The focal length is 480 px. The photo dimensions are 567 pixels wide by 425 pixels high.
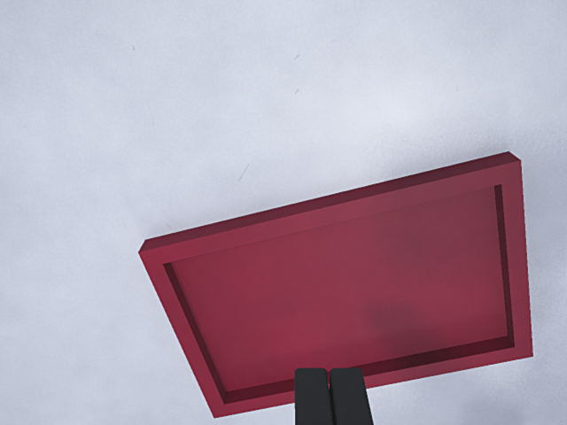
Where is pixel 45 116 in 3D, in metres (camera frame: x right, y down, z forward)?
(-0.089, -0.036, 0.179)

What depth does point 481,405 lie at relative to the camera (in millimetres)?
241

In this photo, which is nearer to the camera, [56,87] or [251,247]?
[56,87]

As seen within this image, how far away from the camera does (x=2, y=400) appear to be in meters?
0.241

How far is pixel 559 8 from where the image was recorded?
6.40 inches

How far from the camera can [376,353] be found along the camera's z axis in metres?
0.223

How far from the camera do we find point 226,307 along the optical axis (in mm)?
212

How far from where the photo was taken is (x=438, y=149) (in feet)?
0.603

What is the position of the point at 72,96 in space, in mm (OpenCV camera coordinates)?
(-78, -43, 176)

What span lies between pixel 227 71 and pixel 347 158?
0.056 metres

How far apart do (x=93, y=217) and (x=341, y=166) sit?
0.340 ft

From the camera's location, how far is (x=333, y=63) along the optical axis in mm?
171

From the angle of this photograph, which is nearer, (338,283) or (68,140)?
(68,140)

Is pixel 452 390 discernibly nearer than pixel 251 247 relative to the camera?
No

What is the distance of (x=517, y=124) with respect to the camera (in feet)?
0.589

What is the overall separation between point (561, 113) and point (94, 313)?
0.211m

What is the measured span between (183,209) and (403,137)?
0.092m
